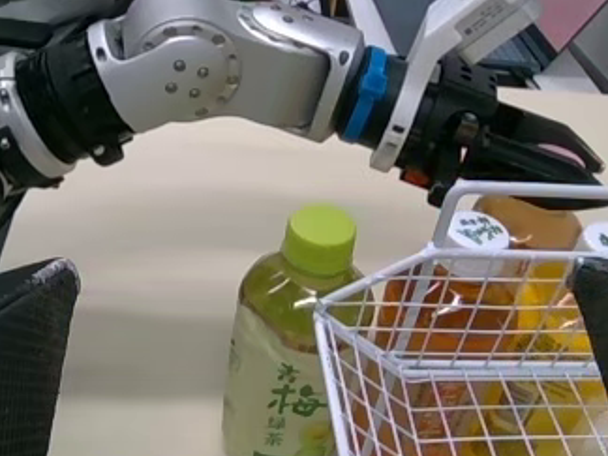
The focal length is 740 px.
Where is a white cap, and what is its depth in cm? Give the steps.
Position in the image: (481, 233)
Opposite edges: (477, 212), (477, 278)
Apparent span = 278 − 212 = 66 px
Real span ≈ 2.9 cm
Distance from the camera = focal length × real span / apparent span = 740 × 2.9 / 66 = 32.5 cm
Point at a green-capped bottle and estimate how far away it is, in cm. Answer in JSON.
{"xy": [276, 398], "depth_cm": 34.7}
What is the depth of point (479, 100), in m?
0.354
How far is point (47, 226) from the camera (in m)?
0.525
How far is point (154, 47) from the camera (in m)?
0.343
